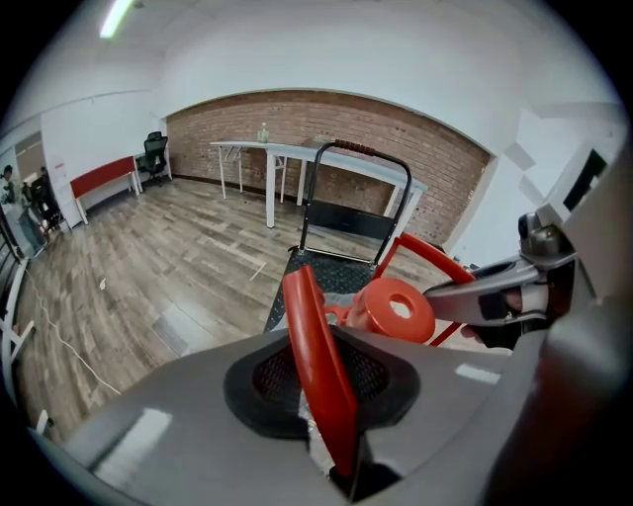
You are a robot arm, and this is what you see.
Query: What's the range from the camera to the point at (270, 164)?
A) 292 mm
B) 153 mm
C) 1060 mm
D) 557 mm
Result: C) 1060 mm
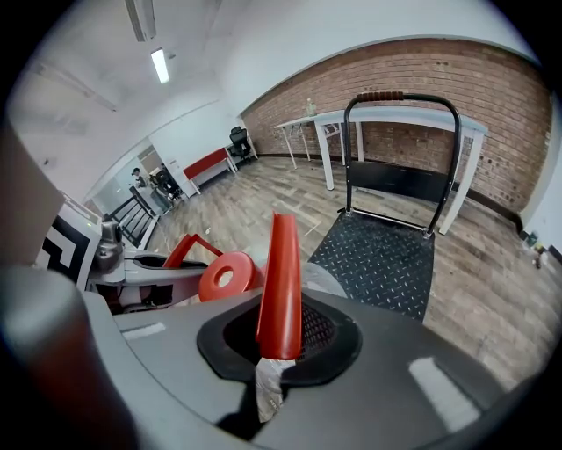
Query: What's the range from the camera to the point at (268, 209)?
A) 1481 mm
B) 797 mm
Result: A) 1481 mm
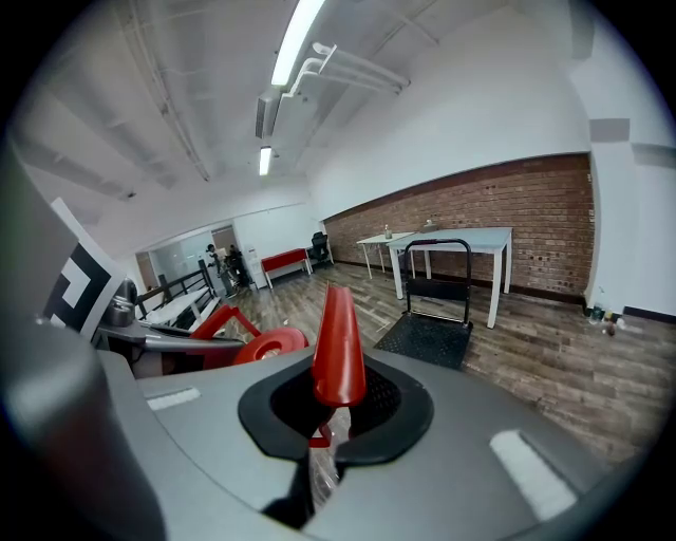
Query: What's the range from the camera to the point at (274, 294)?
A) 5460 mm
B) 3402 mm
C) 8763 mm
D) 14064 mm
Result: B) 3402 mm
